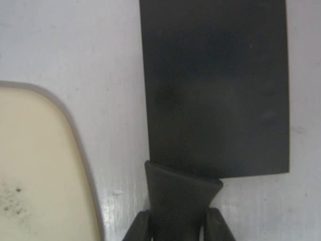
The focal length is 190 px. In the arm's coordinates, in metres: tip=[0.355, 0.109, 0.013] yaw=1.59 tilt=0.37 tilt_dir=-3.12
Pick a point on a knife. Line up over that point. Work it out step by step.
Knife: at (215, 64)
Going straight down, the gripper lands at: (162, 213)
Gap right in the image ≈ 0.023 m
Gap up in the image ≈ 0.069 m
Image right, in the arm's axes = (cos(yaw), sin(yaw)) = (cos(1.59), sin(1.59)) = (-0.019, 1.000)
Image up, in the arm's axes = (-sin(yaw), cos(yaw)) = (-1.000, -0.019)
Move = gap right × image right + gap up × image up = 0.023 × (-0.019, 1.000) + 0.069 × (-1.000, -0.019) = (-0.069, 0.022) m
New position = tip + move = (0.355, 0.109) + (-0.069, 0.022) = (0.286, 0.131) m
Length of the move = √((-0.069)² + 0.022²) = 0.072 m
Lined up before moving (within 0.02 m)? 0.072 ≥ 0.02, so no
